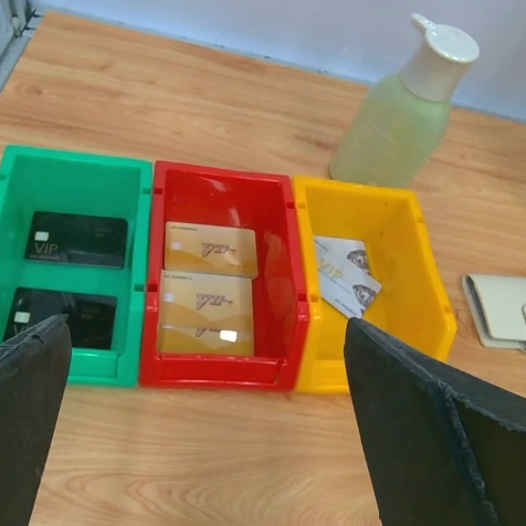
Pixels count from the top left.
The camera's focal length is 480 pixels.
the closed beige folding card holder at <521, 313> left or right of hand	right
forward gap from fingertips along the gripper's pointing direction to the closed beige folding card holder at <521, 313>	178 millimeters
